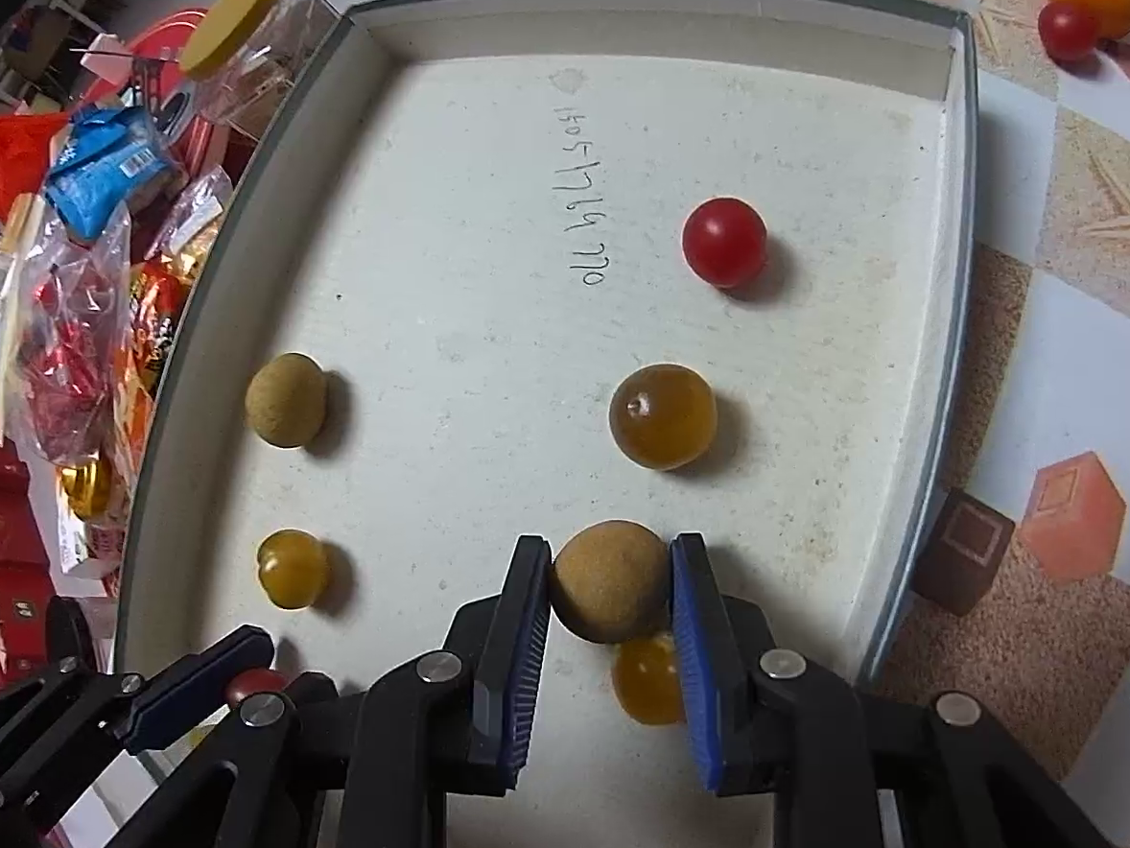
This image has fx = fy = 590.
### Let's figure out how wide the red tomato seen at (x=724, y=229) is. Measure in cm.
I'd put it at 1.9 centimetres.

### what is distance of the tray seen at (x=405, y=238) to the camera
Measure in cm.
Roughly 17.0 centimetres.

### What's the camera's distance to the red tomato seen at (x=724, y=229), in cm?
Estimated at 12.2 centimetres.

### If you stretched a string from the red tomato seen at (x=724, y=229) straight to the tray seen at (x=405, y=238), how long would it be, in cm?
Somewhere around 10.1 centimetres.

